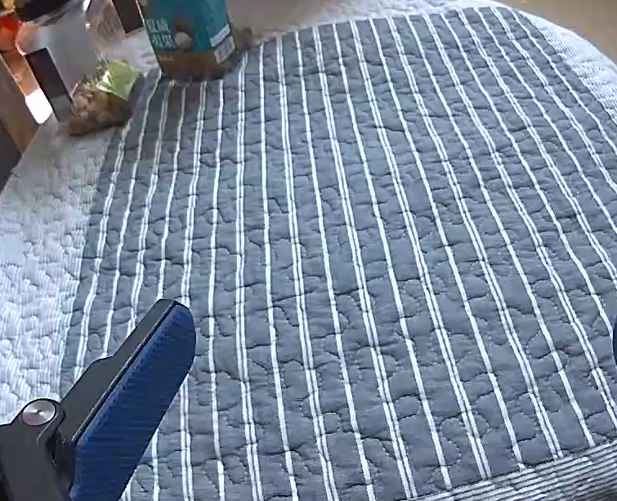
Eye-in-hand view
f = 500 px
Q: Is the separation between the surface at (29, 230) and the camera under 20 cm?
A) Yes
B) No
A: B) No
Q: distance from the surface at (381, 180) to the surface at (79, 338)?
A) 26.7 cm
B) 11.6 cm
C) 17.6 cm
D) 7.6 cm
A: A) 26.7 cm
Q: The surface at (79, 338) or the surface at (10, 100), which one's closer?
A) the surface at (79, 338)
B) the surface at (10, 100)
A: A) the surface at (79, 338)
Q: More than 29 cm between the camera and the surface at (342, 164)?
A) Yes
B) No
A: A) Yes
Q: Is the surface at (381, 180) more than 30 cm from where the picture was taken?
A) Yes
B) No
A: A) Yes
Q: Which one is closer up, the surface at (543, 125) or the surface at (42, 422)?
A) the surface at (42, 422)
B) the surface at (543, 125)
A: A) the surface at (42, 422)
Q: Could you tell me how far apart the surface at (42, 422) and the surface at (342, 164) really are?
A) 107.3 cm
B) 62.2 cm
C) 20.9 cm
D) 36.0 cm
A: D) 36.0 cm
